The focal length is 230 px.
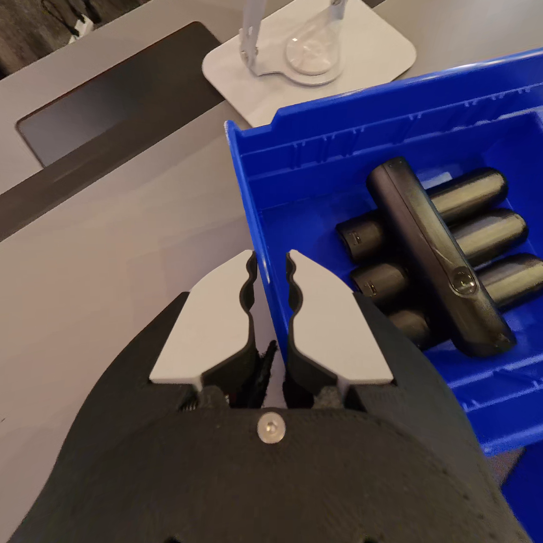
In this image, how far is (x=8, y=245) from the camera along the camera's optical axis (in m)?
0.230

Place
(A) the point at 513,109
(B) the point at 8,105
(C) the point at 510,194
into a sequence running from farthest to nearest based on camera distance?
1. (B) the point at 8,105
2. (C) the point at 510,194
3. (A) the point at 513,109

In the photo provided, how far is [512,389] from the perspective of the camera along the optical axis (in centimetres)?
14.8

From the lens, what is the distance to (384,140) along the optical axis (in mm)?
190

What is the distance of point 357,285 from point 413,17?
0.371m

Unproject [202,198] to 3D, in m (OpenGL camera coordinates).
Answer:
(-0.073, 0.079, -0.244)

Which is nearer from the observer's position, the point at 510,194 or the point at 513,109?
the point at 513,109

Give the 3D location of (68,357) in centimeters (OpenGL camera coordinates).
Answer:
(-18.7, -8.0, -21.0)

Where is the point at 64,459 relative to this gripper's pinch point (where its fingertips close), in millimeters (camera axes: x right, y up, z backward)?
(-44, -50, 95)

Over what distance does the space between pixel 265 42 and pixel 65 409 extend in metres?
0.445

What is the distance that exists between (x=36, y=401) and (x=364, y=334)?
28.8 centimetres

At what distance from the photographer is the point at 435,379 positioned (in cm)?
6.2

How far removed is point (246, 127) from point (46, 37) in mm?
1886

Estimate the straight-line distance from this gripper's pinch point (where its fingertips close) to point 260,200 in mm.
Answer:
98

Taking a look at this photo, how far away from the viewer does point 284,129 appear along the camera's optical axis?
0.511 ft

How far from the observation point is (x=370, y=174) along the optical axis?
0.206 meters

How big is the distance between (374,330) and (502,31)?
472 mm

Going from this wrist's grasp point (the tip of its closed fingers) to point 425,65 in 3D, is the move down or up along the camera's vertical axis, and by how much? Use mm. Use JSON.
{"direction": "up", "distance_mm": 244}

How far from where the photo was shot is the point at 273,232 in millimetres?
232

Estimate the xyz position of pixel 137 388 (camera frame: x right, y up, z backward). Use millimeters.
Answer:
(-35, -31, -60)

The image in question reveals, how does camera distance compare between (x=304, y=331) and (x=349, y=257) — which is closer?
(x=304, y=331)

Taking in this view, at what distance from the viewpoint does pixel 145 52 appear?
0.280 m

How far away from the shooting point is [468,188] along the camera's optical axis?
0.689 ft

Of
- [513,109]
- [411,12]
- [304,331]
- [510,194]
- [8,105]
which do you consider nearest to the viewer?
[304,331]

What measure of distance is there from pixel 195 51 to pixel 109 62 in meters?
0.105

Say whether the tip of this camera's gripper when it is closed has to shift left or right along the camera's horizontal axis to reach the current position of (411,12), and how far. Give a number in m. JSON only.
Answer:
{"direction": "right", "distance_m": 0.183}

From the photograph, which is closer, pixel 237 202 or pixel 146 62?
pixel 237 202
